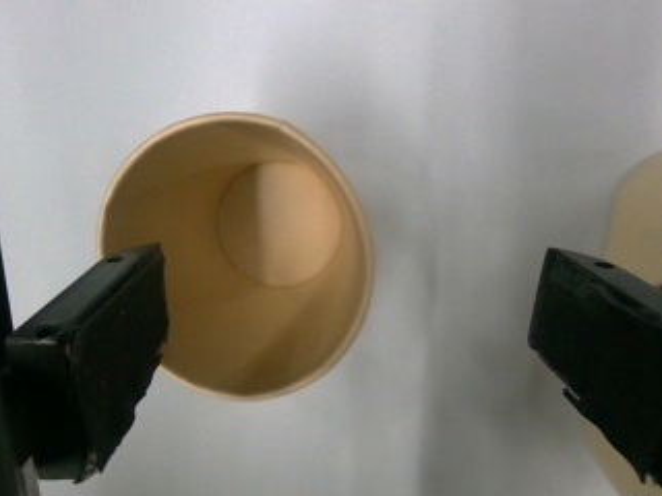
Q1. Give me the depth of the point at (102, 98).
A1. approximately 18.7 centimeters

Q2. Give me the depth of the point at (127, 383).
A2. approximately 7.4 centimeters

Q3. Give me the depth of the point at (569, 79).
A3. approximately 17.7 centimeters

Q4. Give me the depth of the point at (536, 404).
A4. approximately 20.2 centimeters

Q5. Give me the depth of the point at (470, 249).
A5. approximately 19.1 centimeters

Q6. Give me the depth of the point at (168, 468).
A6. approximately 21.9 centimeters

